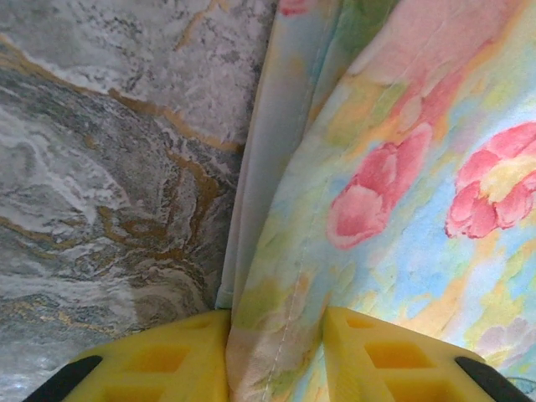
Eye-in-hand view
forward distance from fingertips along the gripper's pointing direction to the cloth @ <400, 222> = 14mm
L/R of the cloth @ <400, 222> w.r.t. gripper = right
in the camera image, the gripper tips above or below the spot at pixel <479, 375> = above
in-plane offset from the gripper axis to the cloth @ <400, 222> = 35mm right / 26mm up
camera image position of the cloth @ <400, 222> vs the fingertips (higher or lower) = higher
